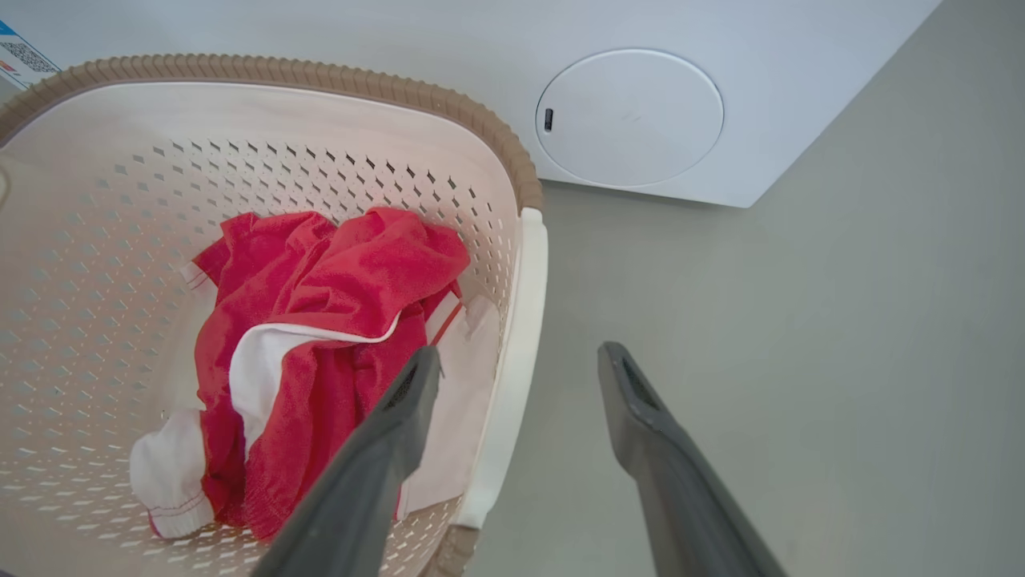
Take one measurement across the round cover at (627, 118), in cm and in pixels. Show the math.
True size ≈ 10.5 cm
Endpoints: (535, 118), (724, 118)
Apparent size = 724 − 535 = 189 px
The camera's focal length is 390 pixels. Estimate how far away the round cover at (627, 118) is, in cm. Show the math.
Distance from the camera = focal length × true size ÷ apparent size = 390 × 10.5 ÷ 189 = 21.7 cm
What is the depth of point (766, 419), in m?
0.250
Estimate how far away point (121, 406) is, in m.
0.247
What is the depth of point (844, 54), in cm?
16.2
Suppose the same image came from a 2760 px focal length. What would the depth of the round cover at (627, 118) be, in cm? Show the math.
Distance from the camera = focal length × true size ÷ apparent size = 2760 × 10.5 ÷ 189 = 153.3 cm
